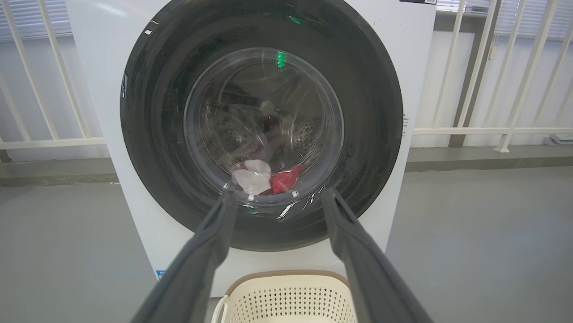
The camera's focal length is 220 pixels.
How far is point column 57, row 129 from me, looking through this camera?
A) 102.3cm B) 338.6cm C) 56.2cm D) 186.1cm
A)
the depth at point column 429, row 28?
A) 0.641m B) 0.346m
B)
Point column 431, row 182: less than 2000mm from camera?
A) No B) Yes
B)
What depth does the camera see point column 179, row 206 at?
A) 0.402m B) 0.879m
A)
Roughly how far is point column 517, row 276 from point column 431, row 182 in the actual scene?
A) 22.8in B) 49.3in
A)
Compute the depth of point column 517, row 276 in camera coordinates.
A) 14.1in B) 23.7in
B)
